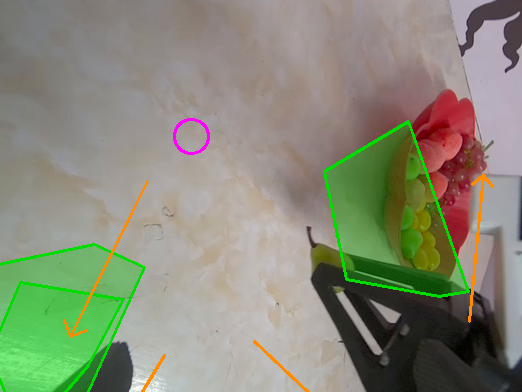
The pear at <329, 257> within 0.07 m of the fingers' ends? no
